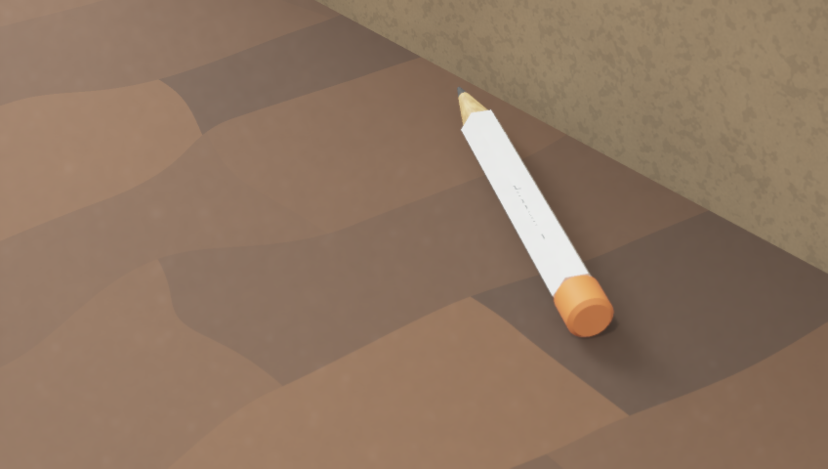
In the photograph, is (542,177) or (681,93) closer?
(681,93)

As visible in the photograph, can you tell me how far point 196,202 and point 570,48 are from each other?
0.103m

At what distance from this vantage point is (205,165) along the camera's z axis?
35.8 cm

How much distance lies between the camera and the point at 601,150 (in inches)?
14.18

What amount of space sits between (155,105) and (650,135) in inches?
5.38

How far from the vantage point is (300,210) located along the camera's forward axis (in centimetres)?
34.1

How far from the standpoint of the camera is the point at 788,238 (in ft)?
1.061

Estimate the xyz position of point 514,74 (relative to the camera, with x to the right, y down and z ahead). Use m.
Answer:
(0.027, -0.043, 0.375)

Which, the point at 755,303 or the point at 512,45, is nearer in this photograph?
the point at 755,303

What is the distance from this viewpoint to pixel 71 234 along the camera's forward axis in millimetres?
335

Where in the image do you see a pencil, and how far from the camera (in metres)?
(535, 223), 0.319 metres

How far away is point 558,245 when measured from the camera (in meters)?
0.312

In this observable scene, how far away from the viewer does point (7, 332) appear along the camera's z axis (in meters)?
0.305

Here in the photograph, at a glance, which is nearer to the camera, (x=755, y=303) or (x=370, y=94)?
(x=755, y=303)

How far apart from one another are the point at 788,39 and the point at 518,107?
0.095 meters

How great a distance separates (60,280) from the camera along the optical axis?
1.049 ft

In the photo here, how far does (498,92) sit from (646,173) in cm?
5.4

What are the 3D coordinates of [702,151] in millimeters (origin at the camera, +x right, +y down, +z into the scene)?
(69, -20, 333)
